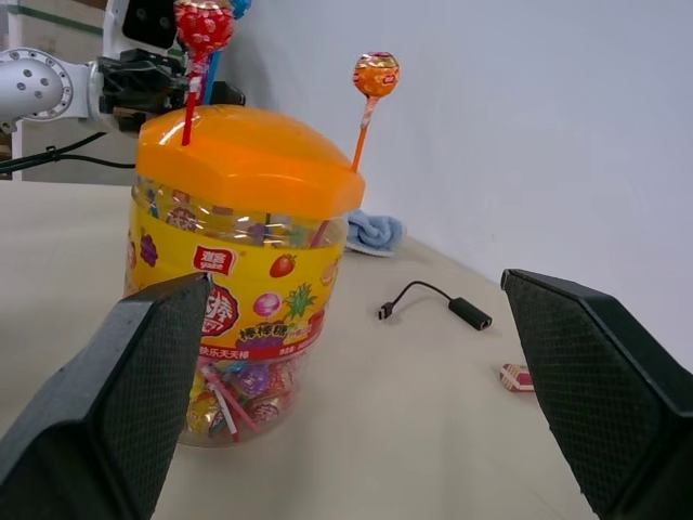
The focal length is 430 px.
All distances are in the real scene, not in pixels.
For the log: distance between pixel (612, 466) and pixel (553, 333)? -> Best guess: 0.024 metres.
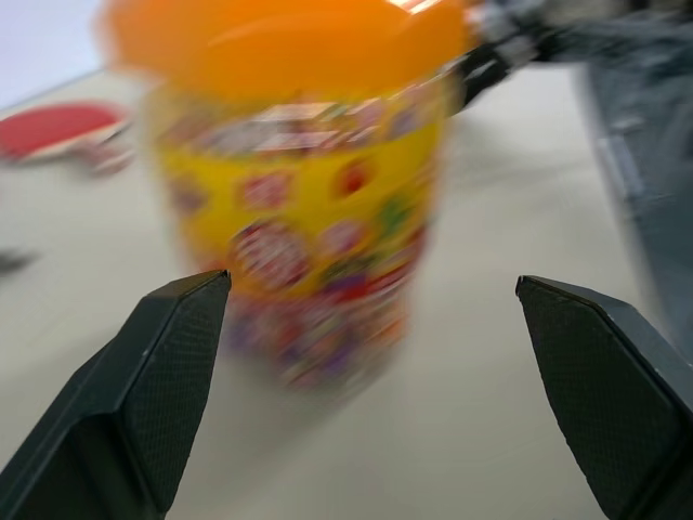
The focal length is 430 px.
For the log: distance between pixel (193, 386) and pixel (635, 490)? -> Best guess: 0.073 metres.
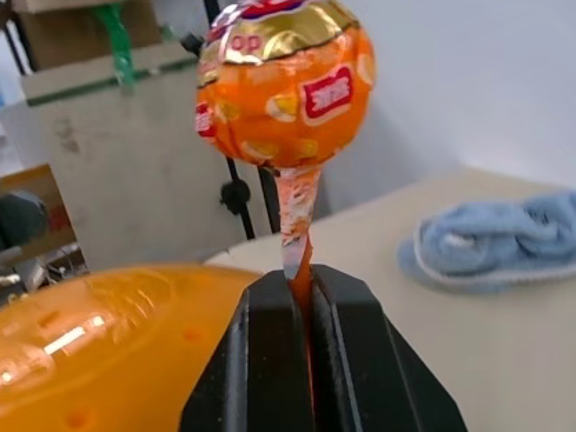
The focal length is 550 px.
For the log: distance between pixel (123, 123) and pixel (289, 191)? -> Best guess: 0.935 metres.
